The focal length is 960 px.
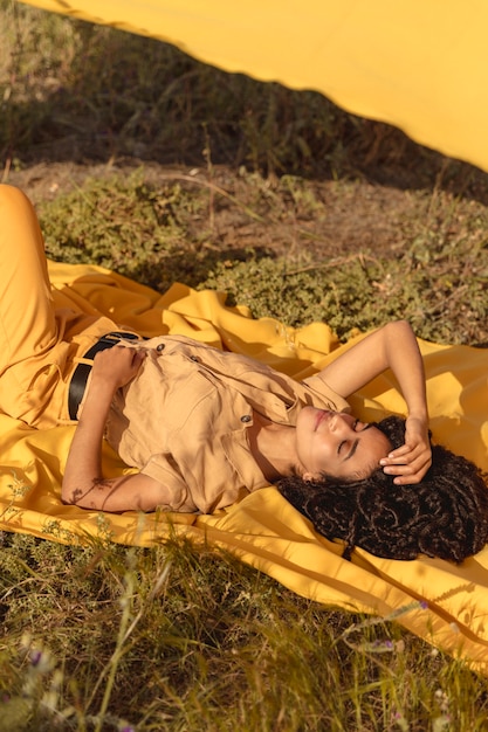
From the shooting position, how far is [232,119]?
271 inches

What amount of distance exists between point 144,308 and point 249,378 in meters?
1.21

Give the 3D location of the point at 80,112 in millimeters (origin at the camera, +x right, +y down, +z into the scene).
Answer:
(-1181, -1827, 6898)

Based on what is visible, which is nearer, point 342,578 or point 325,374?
point 342,578

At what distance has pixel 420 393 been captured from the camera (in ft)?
11.5

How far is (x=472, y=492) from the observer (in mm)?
3320

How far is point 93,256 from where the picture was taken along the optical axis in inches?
202

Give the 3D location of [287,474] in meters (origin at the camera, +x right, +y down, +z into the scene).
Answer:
(0.16, 0.40, 3.58)

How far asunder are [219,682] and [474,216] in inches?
157

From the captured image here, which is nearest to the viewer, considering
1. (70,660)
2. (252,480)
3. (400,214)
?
(70,660)

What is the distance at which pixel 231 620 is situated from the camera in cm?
300

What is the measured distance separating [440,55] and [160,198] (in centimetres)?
227

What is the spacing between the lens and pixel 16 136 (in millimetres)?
6508

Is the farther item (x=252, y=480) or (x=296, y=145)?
(x=296, y=145)

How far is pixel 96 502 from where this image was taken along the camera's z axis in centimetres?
335

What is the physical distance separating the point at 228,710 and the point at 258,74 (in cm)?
262

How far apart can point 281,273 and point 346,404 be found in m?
1.50

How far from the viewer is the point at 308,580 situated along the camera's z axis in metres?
3.05

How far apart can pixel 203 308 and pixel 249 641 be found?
2.16m

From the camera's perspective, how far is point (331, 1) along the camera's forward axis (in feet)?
12.5

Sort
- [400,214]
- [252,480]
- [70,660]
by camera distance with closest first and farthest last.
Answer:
[70,660], [252,480], [400,214]

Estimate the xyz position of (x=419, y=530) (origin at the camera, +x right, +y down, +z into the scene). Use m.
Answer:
(0.60, 0.56, 3.25)

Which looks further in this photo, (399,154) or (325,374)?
(399,154)
